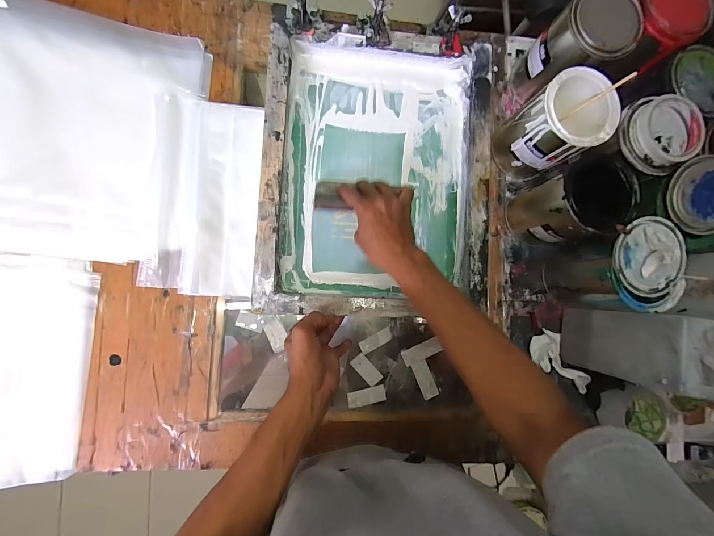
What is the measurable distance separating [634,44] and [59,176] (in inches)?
33.76

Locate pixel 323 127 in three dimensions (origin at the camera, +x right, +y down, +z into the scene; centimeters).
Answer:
(-5.6, -23.7, 54.7)

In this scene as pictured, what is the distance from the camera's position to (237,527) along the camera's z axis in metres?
0.325

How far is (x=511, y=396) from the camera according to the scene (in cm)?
33.0

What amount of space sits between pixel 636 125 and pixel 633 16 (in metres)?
0.168

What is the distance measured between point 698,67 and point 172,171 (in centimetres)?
80.0

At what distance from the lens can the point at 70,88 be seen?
489 millimetres

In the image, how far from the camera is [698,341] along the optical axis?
0.377m

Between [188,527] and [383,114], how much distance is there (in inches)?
24.07

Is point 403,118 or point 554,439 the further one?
point 403,118

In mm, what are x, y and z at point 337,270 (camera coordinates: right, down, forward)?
(-32, 4, 528)

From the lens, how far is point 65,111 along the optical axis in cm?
48.9

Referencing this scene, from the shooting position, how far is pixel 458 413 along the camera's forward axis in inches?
21.35

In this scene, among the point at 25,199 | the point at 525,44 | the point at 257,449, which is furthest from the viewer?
the point at 525,44

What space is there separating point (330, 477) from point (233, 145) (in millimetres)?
489

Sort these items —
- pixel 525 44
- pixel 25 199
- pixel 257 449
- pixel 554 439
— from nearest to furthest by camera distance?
1. pixel 554 439
2. pixel 257 449
3. pixel 25 199
4. pixel 525 44

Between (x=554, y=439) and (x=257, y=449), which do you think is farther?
(x=257, y=449)

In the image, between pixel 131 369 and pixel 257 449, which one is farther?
pixel 131 369

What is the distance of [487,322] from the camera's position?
0.357 meters

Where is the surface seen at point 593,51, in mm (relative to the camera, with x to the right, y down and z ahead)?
(334, -305, 457)

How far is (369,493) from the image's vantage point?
0.328 meters

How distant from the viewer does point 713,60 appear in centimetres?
47.9

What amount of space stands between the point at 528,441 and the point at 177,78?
68.5 cm
